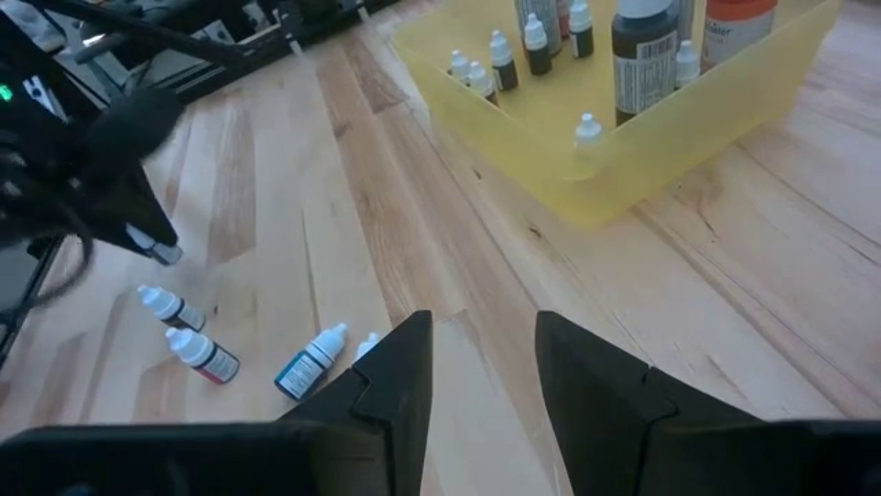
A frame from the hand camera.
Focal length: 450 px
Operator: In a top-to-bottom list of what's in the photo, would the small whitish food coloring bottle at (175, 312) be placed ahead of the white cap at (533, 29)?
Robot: no
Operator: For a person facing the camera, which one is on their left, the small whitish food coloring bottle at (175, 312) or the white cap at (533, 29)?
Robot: the white cap
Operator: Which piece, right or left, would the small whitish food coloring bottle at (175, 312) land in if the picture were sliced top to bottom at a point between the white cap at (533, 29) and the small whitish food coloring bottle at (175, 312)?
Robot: left
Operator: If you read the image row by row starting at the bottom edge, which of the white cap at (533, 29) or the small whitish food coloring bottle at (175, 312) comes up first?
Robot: the small whitish food coloring bottle
